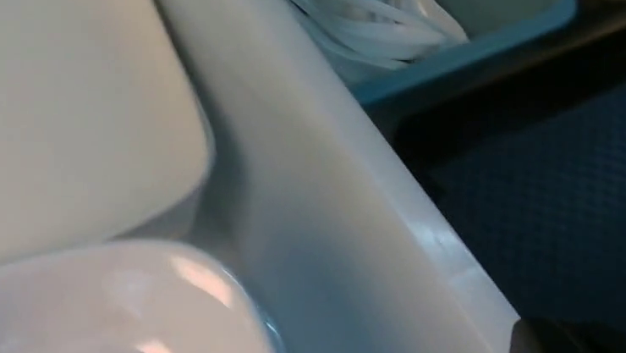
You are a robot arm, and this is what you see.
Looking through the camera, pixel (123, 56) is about 39 centimeters away.
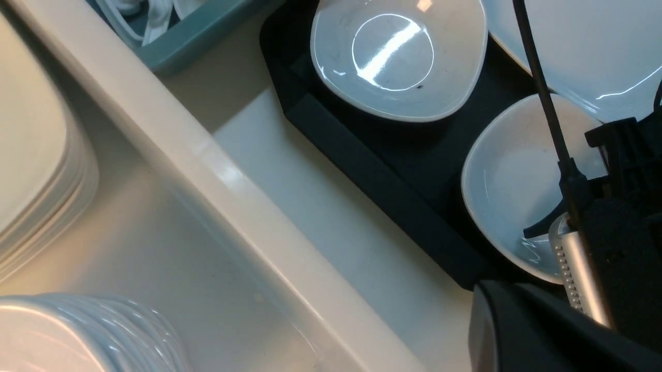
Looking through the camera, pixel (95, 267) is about 31 centimeters away.
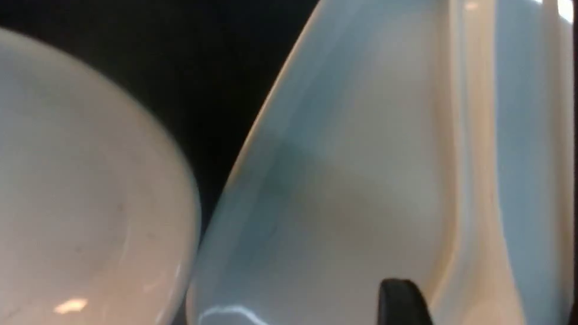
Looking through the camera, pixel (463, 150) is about 19 centimeters away.
